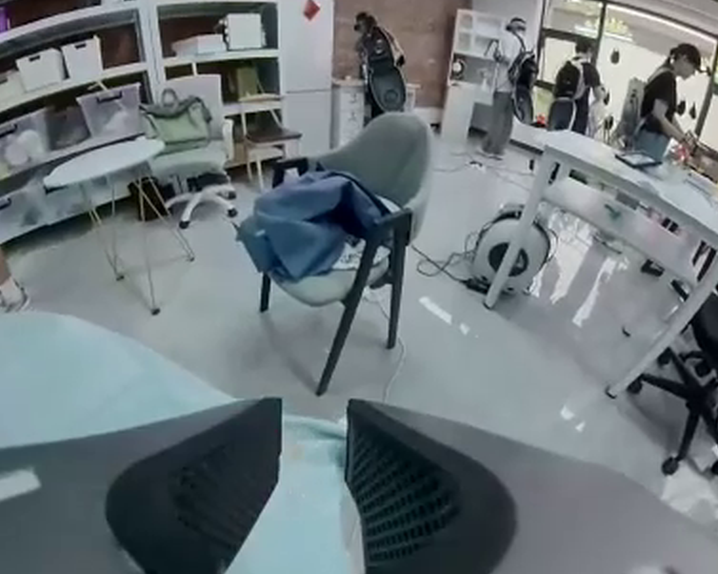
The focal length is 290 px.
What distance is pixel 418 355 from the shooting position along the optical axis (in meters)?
1.202

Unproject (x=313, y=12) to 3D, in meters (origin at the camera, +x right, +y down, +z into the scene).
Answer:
(-0.322, -2.347, 1.848)

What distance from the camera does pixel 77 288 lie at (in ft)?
3.978

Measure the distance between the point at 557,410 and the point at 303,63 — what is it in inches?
117.94

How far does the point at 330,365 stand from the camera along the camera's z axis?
36.26 inches

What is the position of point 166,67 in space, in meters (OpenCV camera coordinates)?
(-1.450, -1.701, 1.574)

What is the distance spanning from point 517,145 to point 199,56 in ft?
16.169

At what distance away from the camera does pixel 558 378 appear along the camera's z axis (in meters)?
1.156

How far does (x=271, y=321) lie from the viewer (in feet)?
4.108

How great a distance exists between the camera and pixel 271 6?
1.657 meters

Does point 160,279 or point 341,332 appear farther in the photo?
point 160,279

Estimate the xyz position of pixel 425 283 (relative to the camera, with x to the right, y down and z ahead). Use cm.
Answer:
(35.9, -1.9, 154.9)

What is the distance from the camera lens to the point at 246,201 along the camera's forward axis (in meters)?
2.070

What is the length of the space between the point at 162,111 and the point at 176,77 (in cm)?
59.2

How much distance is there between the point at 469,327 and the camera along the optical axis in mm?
1342

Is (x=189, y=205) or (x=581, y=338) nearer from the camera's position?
(x=581, y=338)

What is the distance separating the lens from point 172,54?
1722 mm

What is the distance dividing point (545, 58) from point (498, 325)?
5.078 metres

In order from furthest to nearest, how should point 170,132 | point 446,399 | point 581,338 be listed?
point 170,132 → point 581,338 → point 446,399

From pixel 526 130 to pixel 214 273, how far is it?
5220 millimetres

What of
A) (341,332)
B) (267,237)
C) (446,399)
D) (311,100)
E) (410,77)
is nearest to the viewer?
(267,237)

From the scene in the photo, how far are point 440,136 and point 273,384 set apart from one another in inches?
180.20

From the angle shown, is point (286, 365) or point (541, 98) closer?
point (286, 365)
